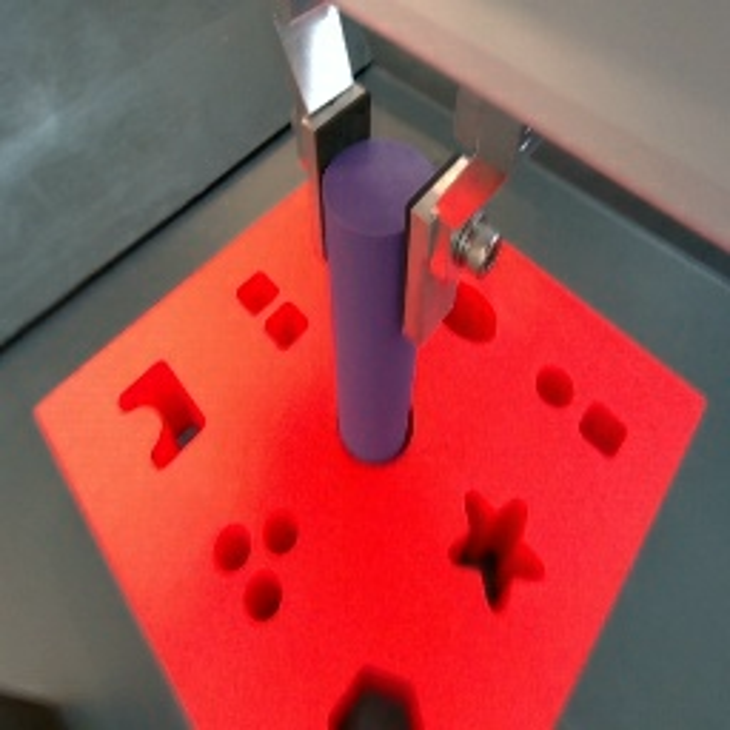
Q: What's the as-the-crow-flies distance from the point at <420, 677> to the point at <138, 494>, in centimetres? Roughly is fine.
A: 13 centimetres
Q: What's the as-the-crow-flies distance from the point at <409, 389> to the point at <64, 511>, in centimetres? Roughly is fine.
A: 19 centimetres
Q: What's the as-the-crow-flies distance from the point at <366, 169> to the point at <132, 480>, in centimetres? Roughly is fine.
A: 14 centimetres
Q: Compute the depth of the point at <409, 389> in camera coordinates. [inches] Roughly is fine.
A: 7 inches
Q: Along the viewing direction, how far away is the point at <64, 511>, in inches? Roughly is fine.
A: 9 inches
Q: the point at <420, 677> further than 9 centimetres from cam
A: Yes
